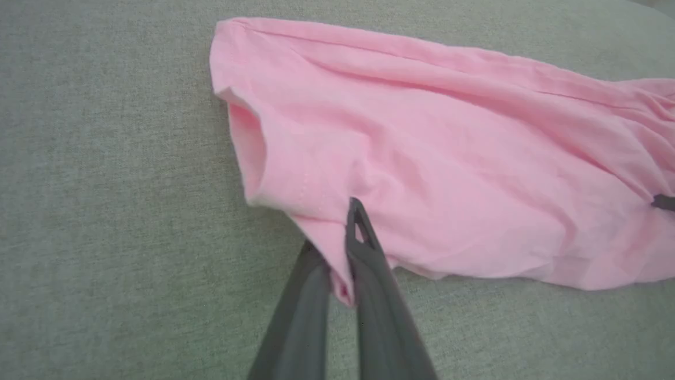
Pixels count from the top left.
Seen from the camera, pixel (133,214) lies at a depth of 12.7 centimetres.
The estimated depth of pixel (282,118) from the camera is 15.4 centimetres.
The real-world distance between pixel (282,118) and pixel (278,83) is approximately 2.6 centimetres.
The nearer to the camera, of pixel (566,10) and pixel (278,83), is pixel (278,83).
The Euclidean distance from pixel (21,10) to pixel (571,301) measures 38.0 centimetres.
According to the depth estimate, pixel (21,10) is 15.5 centimetres from the camera.
